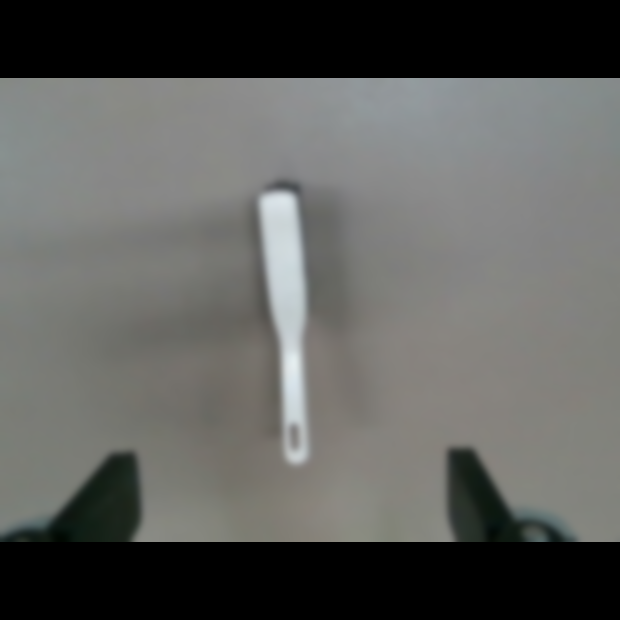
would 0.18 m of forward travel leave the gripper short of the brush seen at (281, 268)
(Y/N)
Y.
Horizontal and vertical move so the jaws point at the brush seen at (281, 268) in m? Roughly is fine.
Left: 0.03 m / up: 0.02 m.
